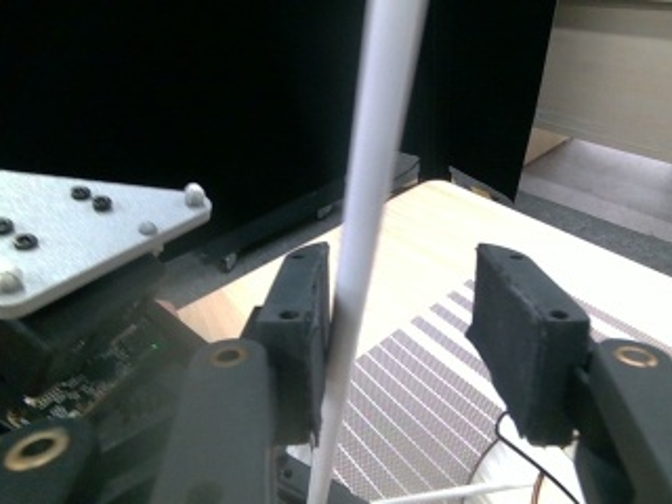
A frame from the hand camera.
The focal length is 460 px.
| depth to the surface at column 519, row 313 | 7.9 cm |
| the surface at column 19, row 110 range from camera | 102.1 cm |
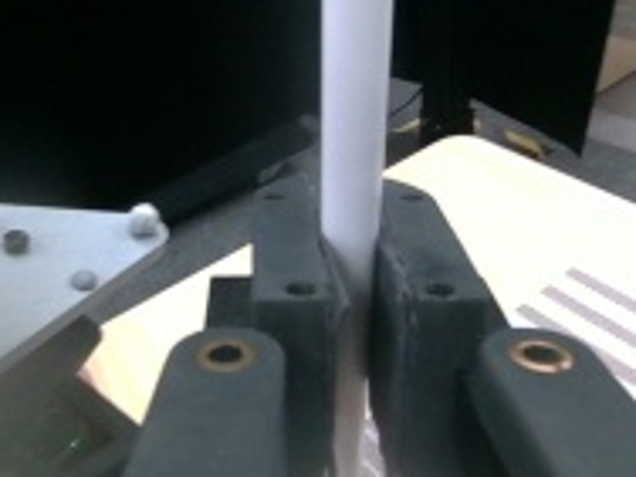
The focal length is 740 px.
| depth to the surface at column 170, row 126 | 147.0 cm |
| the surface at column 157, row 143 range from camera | 146.8 cm |
